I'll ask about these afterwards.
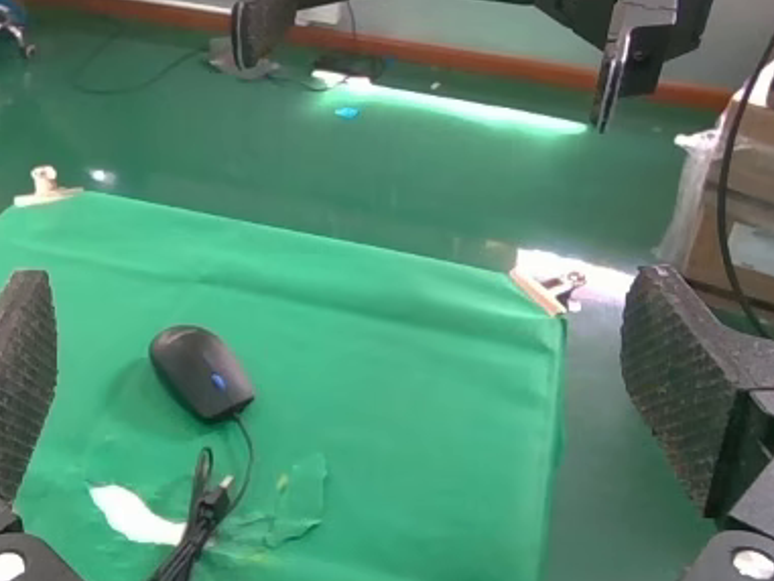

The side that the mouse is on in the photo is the left.
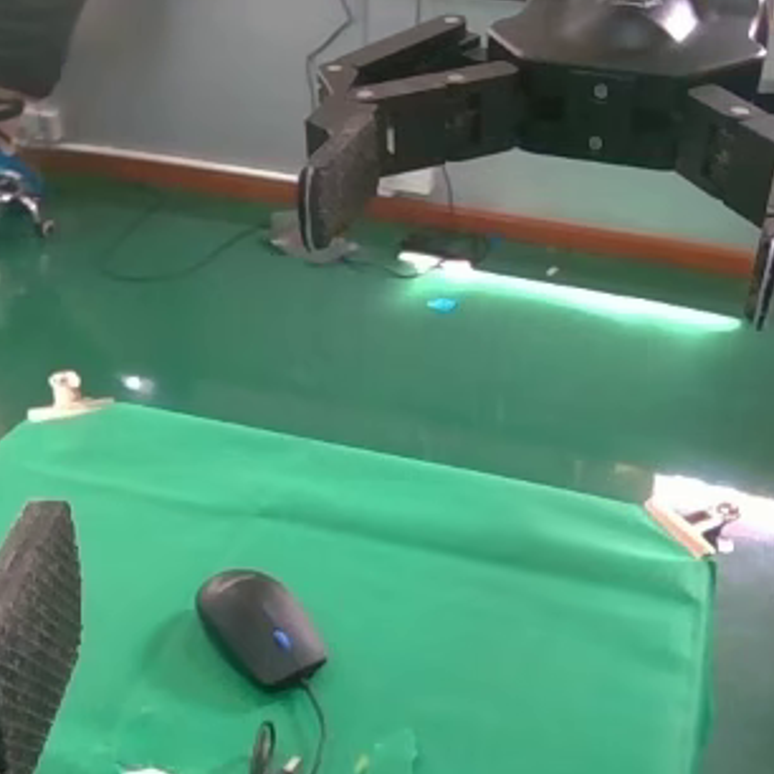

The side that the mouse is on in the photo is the left.
